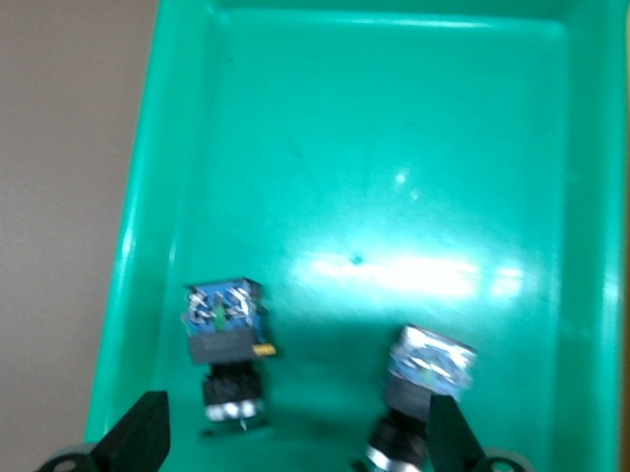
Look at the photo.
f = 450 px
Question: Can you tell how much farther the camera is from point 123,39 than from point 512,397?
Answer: 0.063 meters

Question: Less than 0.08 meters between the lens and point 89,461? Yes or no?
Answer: no

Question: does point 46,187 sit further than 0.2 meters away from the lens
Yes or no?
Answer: yes

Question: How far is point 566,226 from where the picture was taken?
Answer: 0.227 meters

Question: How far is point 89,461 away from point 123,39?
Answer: 0.257 meters

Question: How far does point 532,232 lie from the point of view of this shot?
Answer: 0.232 meters

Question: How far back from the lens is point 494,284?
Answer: 0.231 meters

